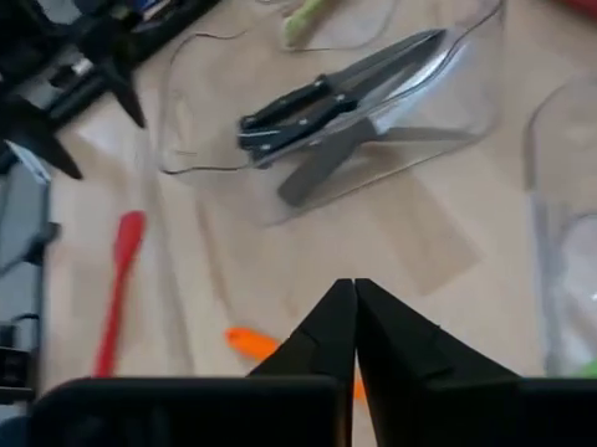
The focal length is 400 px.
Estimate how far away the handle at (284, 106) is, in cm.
39.6
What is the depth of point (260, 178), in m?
0.403
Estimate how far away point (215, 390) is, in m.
0.034
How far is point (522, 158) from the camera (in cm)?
28.6
